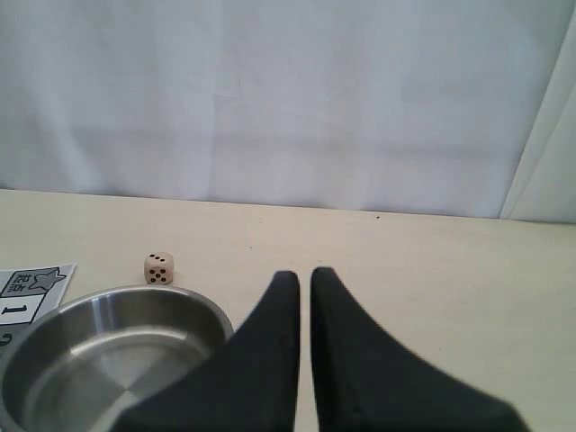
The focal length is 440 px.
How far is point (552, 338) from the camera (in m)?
0.454
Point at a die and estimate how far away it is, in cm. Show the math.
Location: (159, 268)
Edge pixels: (144, 269), (173, 269)
Apparent span = 173 - 144 = 29 px
True span ≈ 3.1 cm
Depth = focal length * true span / apparent span = 440 * 3.1 / 29 = 47.0 cm
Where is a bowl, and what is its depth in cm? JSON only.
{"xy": [118, 292], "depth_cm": 42.7}
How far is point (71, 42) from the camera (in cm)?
61.5
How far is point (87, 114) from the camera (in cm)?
66.4
